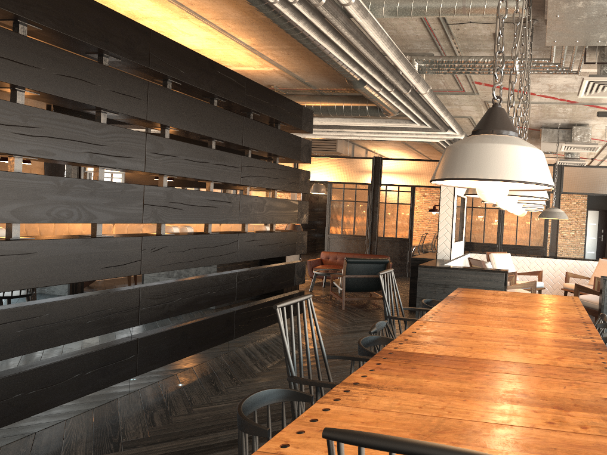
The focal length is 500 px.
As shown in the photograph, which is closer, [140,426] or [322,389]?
[322,389]

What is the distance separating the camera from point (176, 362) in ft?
15.7

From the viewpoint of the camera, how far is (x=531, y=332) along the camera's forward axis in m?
2.75

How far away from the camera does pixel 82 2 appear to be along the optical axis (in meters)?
3.73

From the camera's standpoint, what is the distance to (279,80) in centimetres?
672

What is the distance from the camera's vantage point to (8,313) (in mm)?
3443

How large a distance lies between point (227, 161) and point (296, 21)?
1.90 m

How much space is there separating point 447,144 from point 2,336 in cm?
676

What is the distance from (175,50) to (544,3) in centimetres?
291

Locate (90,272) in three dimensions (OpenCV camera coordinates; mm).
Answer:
(-1343, 305, 3901)

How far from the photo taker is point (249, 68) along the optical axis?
636 cm

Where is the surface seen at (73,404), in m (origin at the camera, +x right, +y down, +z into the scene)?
(-1.45, 1.18, 3.92)

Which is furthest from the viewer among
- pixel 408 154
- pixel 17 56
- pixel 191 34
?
pixel 408 154

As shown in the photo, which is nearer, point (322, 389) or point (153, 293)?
point (322, 389)

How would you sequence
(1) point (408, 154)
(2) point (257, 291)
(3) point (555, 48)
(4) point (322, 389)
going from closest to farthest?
(4) point (322, 389) < (3) point (555, 48) < (2) point (257, 291) < (1) point (408, 154)

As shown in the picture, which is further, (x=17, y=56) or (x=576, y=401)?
(x=17, y=56)

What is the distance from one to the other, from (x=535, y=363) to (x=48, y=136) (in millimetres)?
3131

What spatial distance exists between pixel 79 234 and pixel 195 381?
1.87 m

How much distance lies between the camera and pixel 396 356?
2322 millimetres

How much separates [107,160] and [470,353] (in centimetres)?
285

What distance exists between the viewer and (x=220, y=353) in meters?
5.32

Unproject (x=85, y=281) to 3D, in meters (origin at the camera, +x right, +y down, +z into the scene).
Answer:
(-1.36, 0.36, 3.87)

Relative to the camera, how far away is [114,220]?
159 inches
